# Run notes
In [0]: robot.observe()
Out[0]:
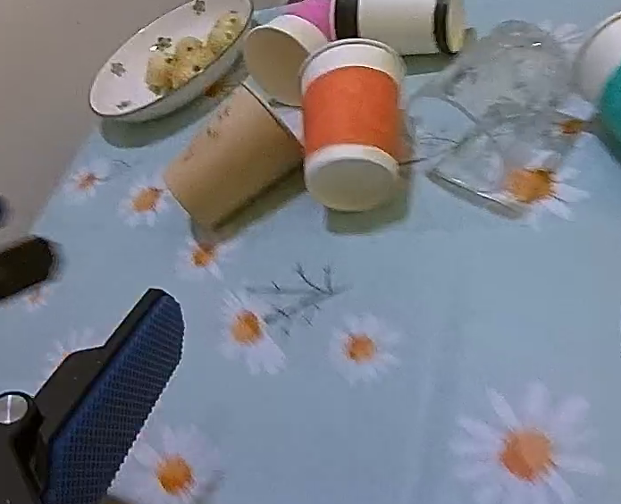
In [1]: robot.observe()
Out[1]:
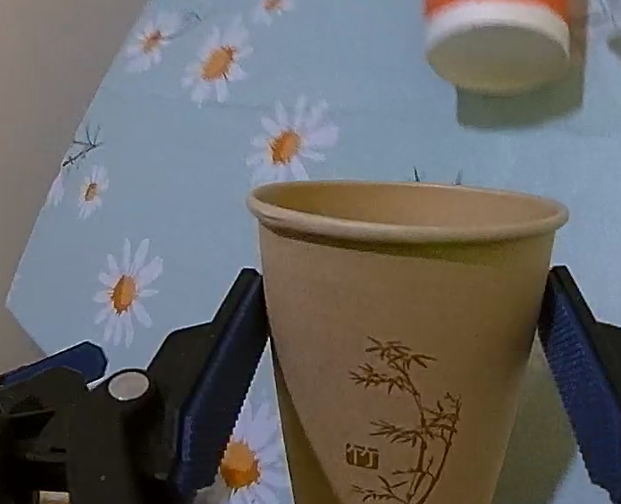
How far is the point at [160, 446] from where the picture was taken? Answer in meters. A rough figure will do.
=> ~0.08m
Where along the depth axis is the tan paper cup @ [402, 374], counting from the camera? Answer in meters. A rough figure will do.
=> ~0.10m
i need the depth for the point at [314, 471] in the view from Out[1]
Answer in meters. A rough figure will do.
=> ~0.11m
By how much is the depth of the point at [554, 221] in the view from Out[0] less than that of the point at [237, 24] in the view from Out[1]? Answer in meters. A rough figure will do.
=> 0.06m
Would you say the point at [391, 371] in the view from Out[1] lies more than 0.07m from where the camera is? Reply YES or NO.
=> YES
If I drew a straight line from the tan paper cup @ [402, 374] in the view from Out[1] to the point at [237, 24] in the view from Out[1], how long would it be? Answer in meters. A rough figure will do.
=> ~0.31m
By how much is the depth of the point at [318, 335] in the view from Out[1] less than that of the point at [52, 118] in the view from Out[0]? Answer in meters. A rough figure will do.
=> 0.71m
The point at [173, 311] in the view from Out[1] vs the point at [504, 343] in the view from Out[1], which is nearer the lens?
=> the point at [504, 343] in the view from Out[1]
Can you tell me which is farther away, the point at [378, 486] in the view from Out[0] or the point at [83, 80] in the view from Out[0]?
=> the point at [83, 80] in the view from Out[0]
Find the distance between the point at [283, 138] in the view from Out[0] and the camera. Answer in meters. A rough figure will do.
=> ~0.35m
